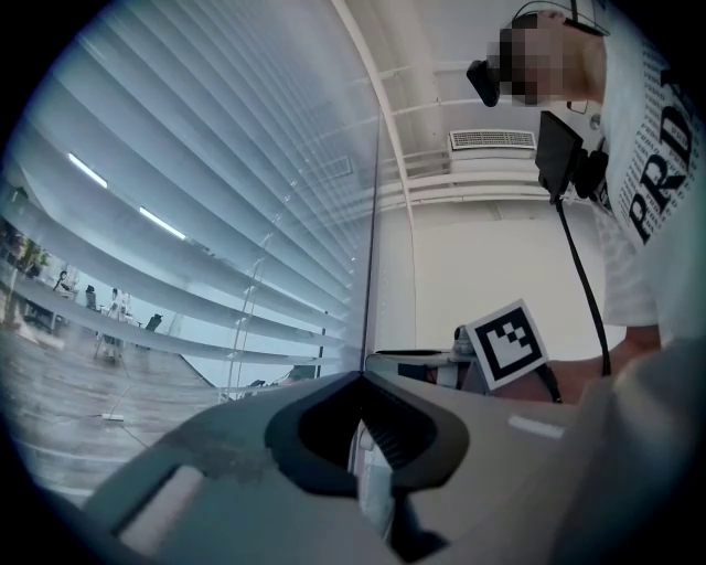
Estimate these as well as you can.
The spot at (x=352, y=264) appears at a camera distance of 0.249 m.
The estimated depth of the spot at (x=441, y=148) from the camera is 1.487 m.
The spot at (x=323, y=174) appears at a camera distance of 0.194 m.
